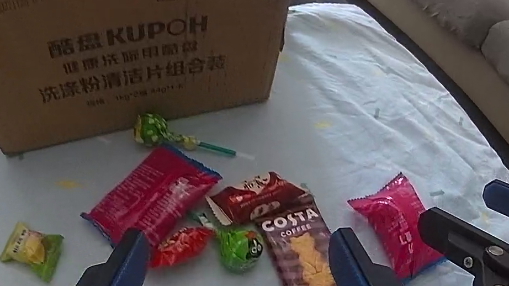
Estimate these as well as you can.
(1) How far does the green lollipop at (154, 130) lie from the point of view of this shot (mm)? Just the number.
Solution: 238
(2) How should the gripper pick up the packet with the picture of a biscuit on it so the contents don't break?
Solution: Gently, without squeezing hard
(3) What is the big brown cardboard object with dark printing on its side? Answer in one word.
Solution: Box
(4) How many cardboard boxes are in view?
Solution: Just one
